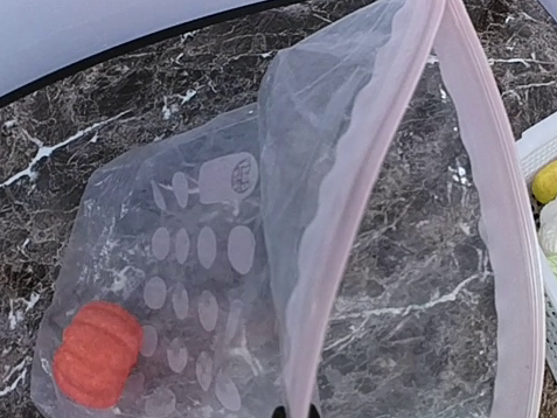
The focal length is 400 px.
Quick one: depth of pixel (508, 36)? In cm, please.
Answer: 46.5
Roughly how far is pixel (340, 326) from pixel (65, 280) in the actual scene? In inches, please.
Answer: 9.5
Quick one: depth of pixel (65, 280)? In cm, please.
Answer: 31.8
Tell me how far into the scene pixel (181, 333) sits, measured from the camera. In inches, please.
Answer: 11.8
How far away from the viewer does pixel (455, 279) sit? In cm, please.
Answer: 34.8
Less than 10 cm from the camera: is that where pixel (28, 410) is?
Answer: no
